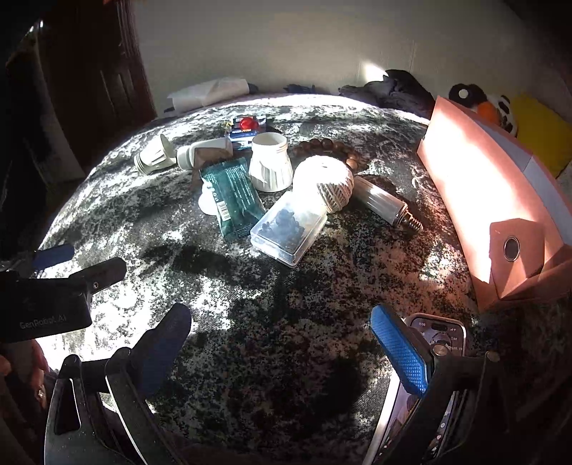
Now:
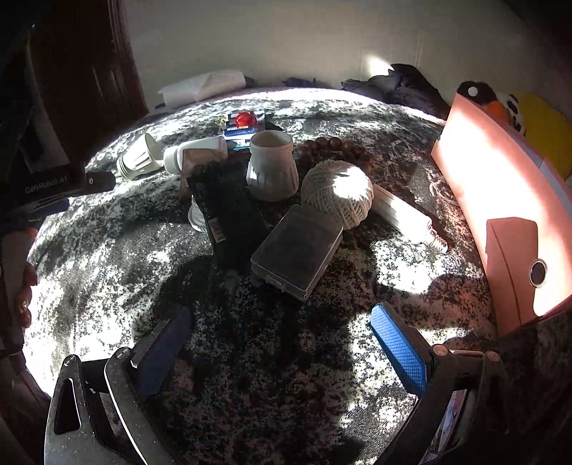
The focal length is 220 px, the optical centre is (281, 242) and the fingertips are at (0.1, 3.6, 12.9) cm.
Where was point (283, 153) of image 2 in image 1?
[279, 151]
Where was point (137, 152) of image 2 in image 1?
[152, 150]
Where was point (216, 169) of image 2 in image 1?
[223, 164]
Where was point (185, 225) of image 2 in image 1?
[196, 210]
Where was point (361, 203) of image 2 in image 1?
[342, 189]
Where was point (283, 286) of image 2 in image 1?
[276, 254]
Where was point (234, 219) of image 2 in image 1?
[238, 204]
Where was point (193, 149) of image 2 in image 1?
[204, 148]
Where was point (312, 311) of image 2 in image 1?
[300, 275]
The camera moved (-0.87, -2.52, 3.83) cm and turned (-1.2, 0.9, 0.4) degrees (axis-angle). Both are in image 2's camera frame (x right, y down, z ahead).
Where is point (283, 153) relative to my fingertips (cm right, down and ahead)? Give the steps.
Same point in image 1: (279, 151)
Lens distortion: small
Corrected for the turn = (279, 151) rotated by (1.2, -0.9, -0.4) degrees = (275, 146)
Disparity in x = 275 - 283 = -8 px, too small to triangulate
Depth: about 19.0 cm
Right of the camera: about 0.2 cm
Down from the camera: about -8.1 cm
Offset = (right, down, depth) - fingertips = (0.2, -8.1, 19.0) - (0.1, 3.6, 12.9) = (0.1, -11.7, 6.1) cm
Between the fingers? no
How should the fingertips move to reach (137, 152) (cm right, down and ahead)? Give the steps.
Same point in image 1: (152, 150)
Lens distortion: too large to triangulate
Depth: about 22.6 cm
Right of the camera: about -19.0 cm
Down from the camera: about -11.8 cm
Offset = (right, down, depth) - fingertips = (-19.0, -11.8, 22.6) - (0.1, 3.6, 12.9) = (-19.1, -15.4, 9.7) cm
Between the fingers? no
